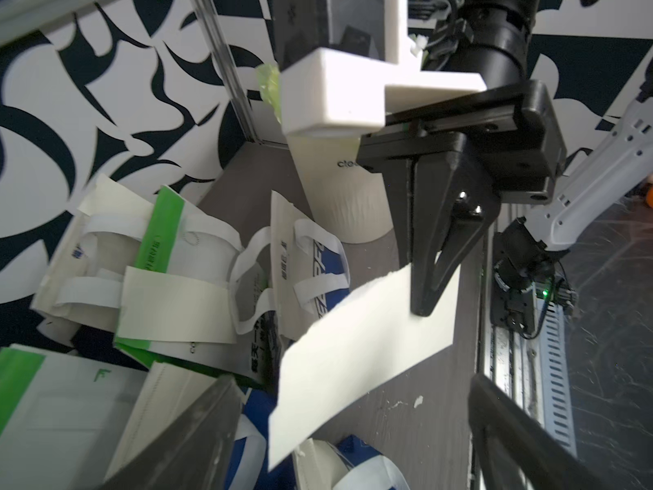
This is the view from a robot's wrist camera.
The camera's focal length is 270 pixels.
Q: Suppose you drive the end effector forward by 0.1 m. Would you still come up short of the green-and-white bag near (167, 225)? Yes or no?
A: yes
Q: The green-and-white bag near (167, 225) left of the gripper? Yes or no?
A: yes
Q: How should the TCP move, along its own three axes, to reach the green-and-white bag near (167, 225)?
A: left by 0.221 m, then down by 0.053 m, then forward by 0.243 m
